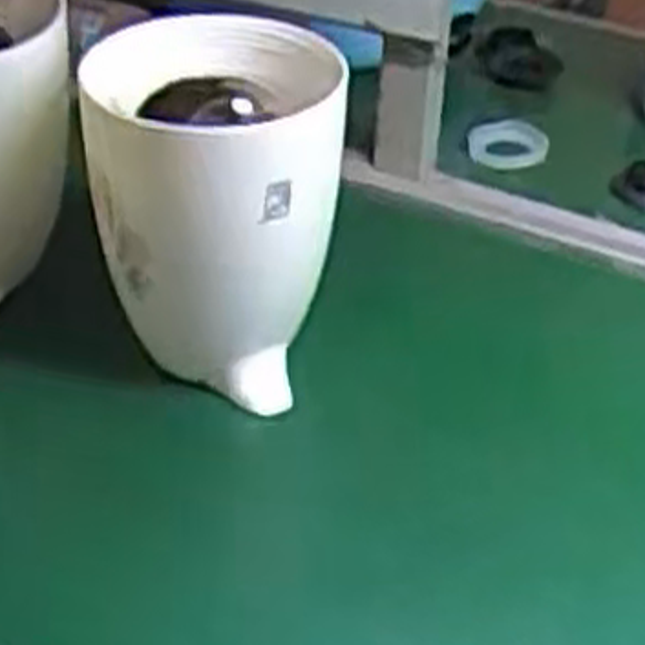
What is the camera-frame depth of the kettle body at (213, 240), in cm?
79.2
